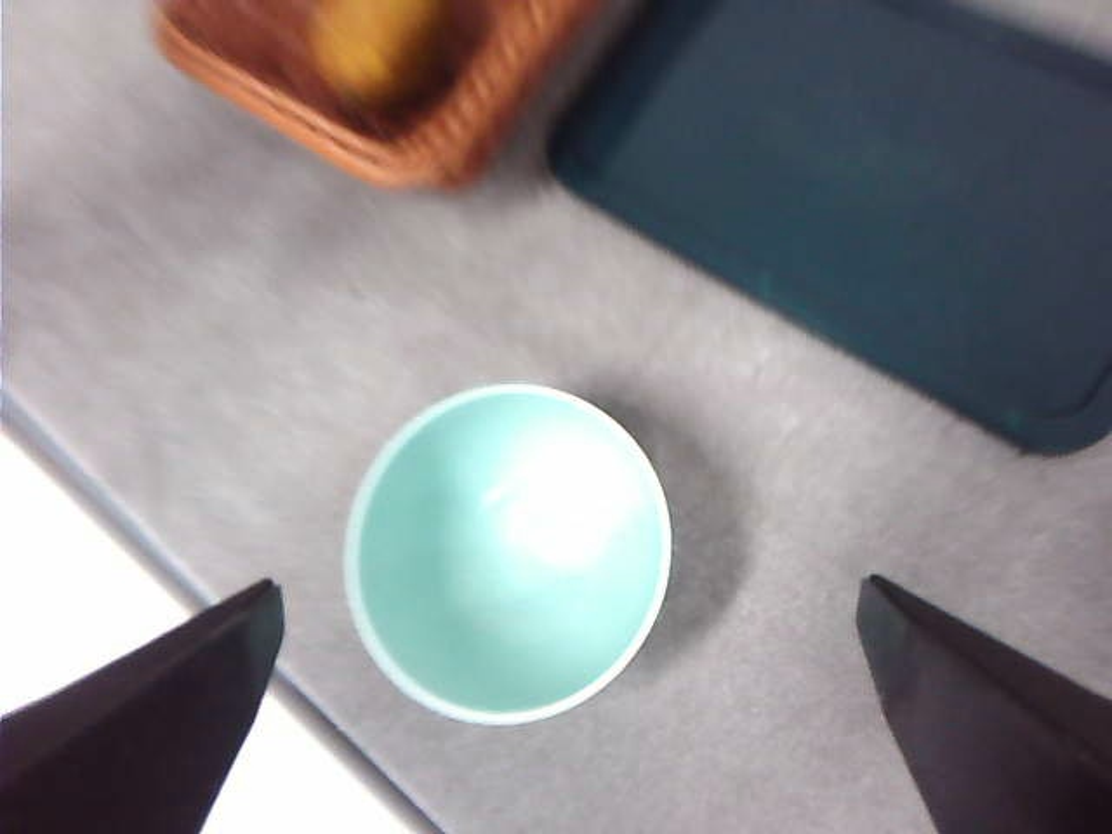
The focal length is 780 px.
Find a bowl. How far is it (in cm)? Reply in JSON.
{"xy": [508, 553], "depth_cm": 32.9}
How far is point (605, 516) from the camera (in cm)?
32.8
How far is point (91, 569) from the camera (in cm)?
37.7
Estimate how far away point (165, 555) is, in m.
0.37
